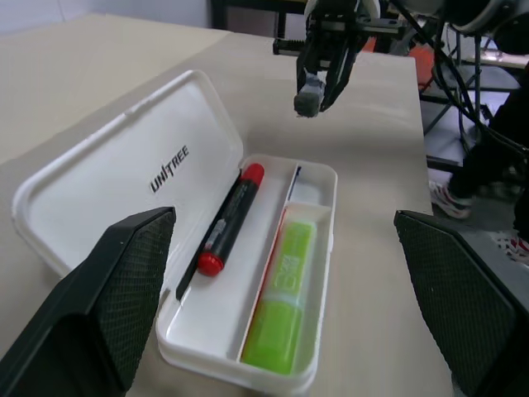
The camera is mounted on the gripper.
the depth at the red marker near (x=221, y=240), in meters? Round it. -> 0.22
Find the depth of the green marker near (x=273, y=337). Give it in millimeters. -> 170
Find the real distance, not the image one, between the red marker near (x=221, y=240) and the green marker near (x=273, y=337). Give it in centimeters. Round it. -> 7
